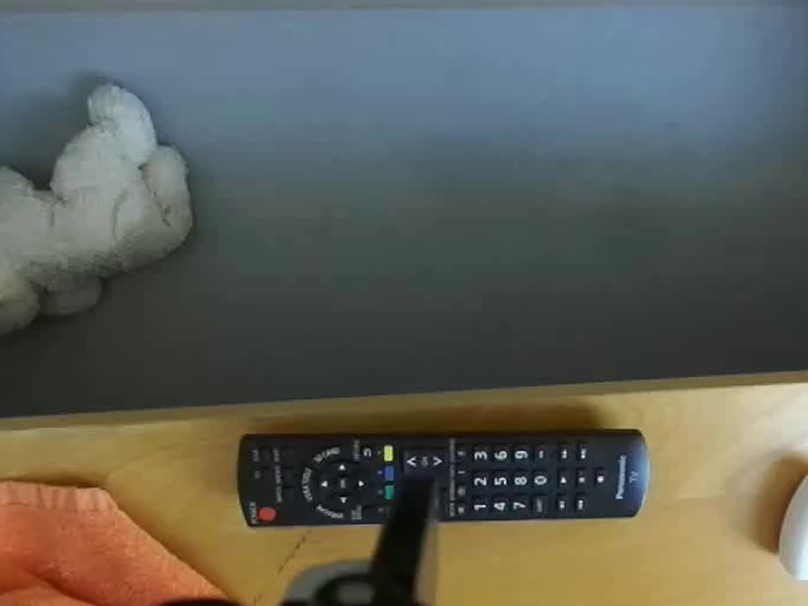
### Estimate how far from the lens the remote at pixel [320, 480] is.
about 17.3 in

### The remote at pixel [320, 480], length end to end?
about 8.3 in

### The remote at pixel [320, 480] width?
about 1.8 in

